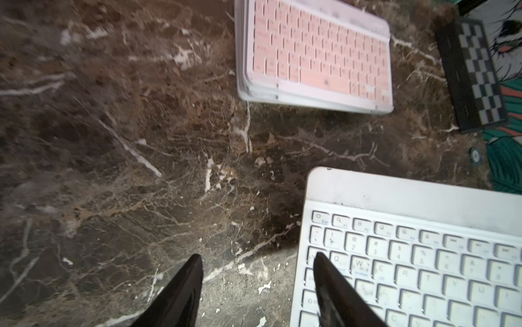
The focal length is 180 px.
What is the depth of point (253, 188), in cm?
24.7
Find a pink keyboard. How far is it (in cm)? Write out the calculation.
Location: (308, 51)
Endpoints: (315, 87), (330, 22)
Size in pixels = sqrt((330 - 315)^2 + (87 - 22)^2) = 67 px
Actual size ≈ 9.4 cm
Depth = focal length * actual size / size in pixels = 180 * 9.4 / 67 = 25.3 cm
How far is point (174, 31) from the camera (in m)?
0.235
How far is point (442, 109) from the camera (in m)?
0.420
